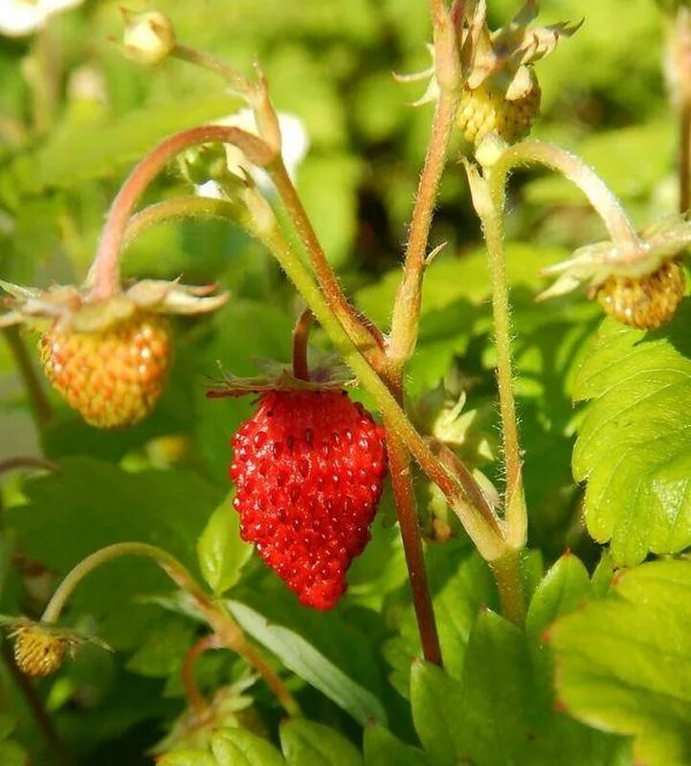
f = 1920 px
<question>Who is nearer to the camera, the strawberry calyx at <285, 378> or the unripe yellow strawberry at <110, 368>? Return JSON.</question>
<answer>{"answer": "unripe yellow strawberry"}</answer>
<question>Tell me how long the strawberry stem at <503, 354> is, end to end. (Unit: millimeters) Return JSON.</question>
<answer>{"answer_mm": 31}</answer>
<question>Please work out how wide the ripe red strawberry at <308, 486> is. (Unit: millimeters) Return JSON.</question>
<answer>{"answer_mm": 12}</answer>
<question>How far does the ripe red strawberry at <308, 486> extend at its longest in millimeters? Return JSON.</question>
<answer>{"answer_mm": 18}</answer>
